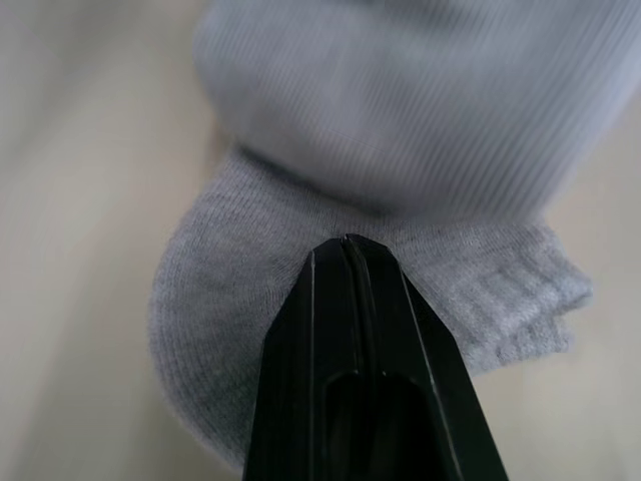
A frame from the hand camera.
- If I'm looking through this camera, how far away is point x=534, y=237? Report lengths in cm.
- 8.8 cm
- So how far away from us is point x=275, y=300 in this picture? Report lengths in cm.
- 8.3 cm
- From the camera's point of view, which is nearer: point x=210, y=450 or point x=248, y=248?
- point x=210, y=450
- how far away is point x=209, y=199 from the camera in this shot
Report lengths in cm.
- 9.0 cm
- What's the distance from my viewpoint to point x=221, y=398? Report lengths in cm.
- 6.9 cm
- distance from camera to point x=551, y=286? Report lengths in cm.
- 8.8 cm
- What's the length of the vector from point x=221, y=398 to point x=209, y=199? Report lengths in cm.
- 4.3 cm
